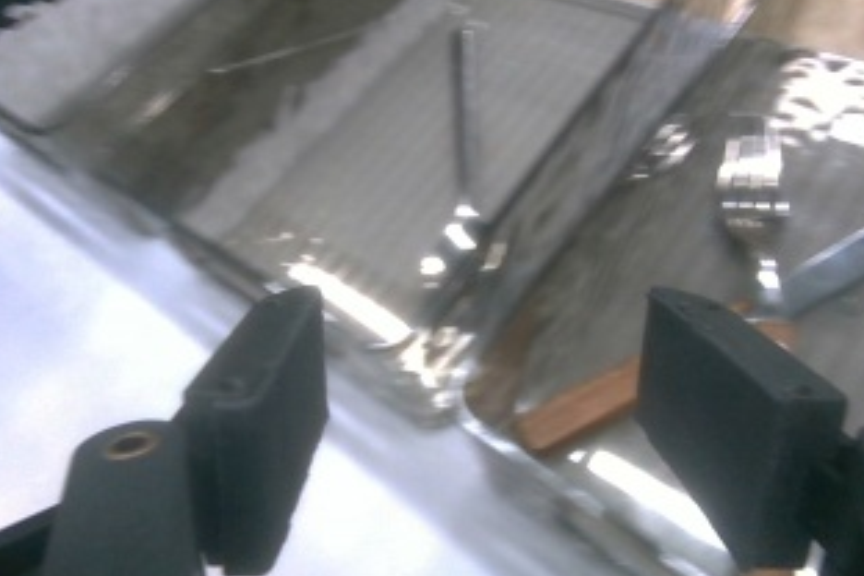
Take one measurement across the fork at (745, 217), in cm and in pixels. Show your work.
Physical size ≈ 2.6 cm
Endpoints: (722, 220), (788, 212)
Size in the image = √((788 − 722)² + (220 − 212)²) = 66 px
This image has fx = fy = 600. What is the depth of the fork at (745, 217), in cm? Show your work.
Depth = focal length × physical size / size in the image = 600 × 2.6 / 66 = 23.6 cm
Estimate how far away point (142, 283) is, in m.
0.293
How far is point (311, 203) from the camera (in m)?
0.297
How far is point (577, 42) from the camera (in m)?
0.322
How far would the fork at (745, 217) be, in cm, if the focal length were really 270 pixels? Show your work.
Depth = focal length × physical size / size in the image = 270 × 2.6 / 66 = 10.6 cm
